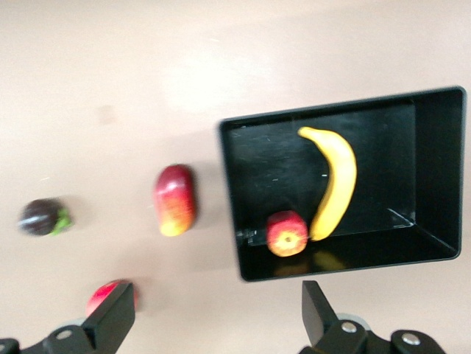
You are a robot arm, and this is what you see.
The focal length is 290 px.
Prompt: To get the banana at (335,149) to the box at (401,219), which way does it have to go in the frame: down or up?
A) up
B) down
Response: B

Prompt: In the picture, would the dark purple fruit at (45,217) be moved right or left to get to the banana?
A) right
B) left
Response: A

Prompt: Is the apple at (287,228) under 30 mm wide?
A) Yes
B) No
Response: B

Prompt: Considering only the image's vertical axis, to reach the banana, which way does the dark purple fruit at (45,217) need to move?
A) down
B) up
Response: B

